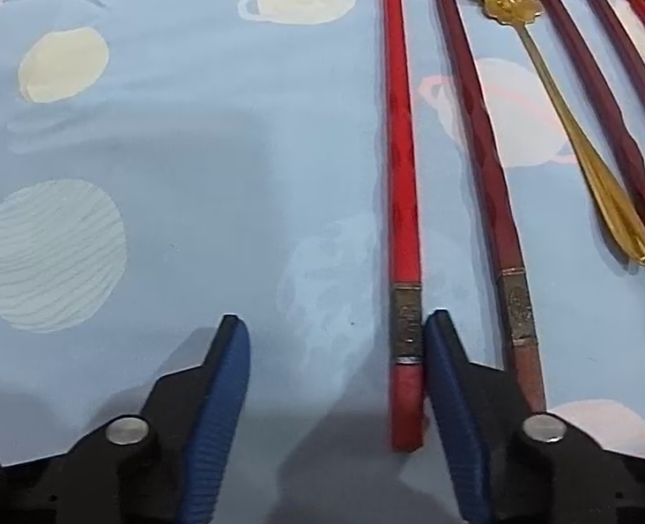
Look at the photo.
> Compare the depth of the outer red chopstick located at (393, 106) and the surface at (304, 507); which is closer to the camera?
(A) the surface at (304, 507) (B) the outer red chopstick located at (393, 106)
A
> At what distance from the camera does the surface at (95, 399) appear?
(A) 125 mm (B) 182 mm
A
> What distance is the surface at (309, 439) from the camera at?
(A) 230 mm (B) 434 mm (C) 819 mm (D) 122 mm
D
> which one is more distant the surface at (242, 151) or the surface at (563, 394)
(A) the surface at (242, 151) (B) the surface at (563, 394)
A
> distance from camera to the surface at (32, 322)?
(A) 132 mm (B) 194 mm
A
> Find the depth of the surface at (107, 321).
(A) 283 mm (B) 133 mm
B
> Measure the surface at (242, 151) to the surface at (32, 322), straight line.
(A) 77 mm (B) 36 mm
A
